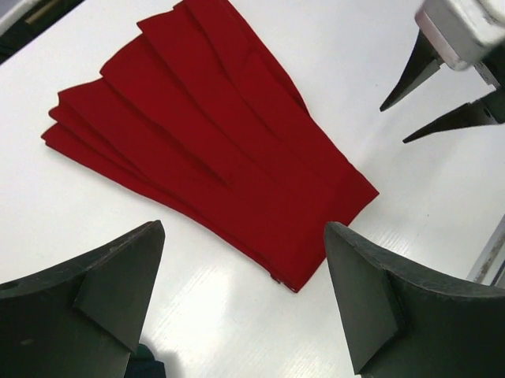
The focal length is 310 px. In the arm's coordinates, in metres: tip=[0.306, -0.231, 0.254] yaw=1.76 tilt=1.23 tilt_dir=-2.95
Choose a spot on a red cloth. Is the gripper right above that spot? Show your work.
Red cloth: at (195, 120)
Spot straight below the gripper: (251, 272)
Offset right in the image ≈ -0.075 m
Offset up in the image ≈ 0.198 m
Image right, in the arm's axes = (cos(yaw), sin(yaw)) = (cos(1.76), sin(1.76)) = (-0.188, 0.982)
Image up, in the arm's axes = (-sin(yaw), cos(yaw)) = (-0.982, -0.188)
Move = offset right × image right + offset up × image up = -0.075 × (-0.188, 0.982) + 0.198 × (-0.982, -0.188) = (-0.180, -0.111) m
New position = tip + move = (0.306, -0.231) + (-0.180, -0.111) = (0.126, -0.342) m
Length of the move = √((-0.180)² + (-0.111)²) = 0.211 m
Lined up (within 0.02 m)? 0.211 ≥ 0.02, so no
